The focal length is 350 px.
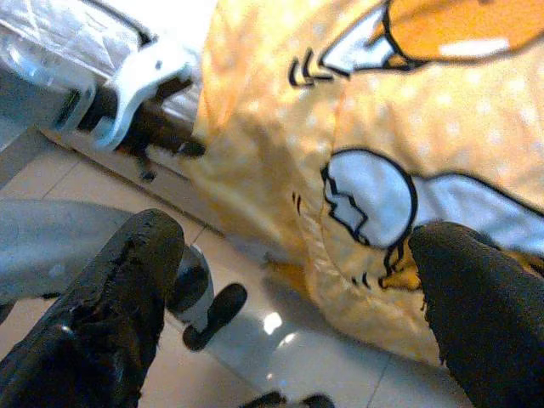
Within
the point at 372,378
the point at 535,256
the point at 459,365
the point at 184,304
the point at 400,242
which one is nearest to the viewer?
the point at 459,365

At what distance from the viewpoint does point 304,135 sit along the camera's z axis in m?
0.33

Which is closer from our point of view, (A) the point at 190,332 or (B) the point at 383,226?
(B) the point at 383,226

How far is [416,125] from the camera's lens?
277mm

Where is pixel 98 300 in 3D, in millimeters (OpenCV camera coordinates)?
(-31, 18, 63)

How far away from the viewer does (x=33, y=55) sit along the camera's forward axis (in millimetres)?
252

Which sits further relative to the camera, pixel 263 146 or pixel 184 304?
pixel 184 304

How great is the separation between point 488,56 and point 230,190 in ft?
0.96

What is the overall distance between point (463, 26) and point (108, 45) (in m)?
0.49

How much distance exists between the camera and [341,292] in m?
0.42

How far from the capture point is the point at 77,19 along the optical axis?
0.56 meters

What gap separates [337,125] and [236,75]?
13.1cm

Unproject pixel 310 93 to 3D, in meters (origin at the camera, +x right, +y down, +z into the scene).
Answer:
(0.037, -0.098, 0.313)

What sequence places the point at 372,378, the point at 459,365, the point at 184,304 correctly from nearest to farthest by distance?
the point at 459,365, the point at 184,304, the point at 372,378

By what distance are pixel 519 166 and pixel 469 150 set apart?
3.7cm

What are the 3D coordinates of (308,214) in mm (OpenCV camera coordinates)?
(42, 15, 374)

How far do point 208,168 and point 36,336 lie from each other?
36.1 cm

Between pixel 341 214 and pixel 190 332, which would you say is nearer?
pixel 341 214

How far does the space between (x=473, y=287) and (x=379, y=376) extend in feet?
2.43

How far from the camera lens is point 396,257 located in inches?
14.06

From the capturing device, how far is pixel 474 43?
28.7 centimetres

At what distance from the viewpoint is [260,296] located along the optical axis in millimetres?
832

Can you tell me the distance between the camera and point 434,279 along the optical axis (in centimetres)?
9.0
